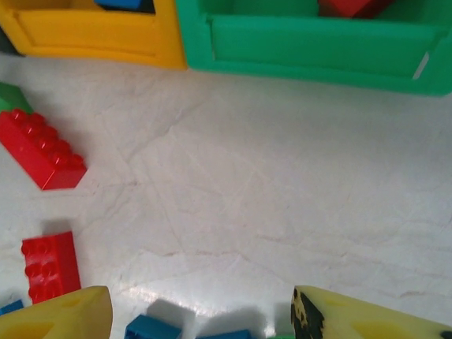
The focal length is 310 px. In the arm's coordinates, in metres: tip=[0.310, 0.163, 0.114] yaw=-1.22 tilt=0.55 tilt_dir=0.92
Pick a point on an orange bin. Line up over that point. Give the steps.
Orange bin: pixel (89, 31)
Spot straight below the gripper: (253, 240)
Offset right in the picture ~ -0.082 m
Offset up in the picture ~ 0.123 m
Picture right, in the arm's axes = (cos(yaw), sin(yaw)) = (cos(-1.22), sin(-1.22)) = (0.344, -0.939)
Picture up, in the arm's axes = (-sin(yaw), cos(yaw)) = (0.939, 0.344)
Move = offset right * picture right + offset up * picture up = -0.082 * (0.344, -0.939) + 0.123 * (0.939, 0.344) = (0.087, 0.119) m
Target = tip + move = (0.310, 0.163) + (0.087, 0.119) = (0.397, 0.282) m
Distance to move = sqrt(0.087**2 + 0.119**2) = 0.147 m
Lined up before moving (within 0.02 m)? 0.147 >= 0.02, so no
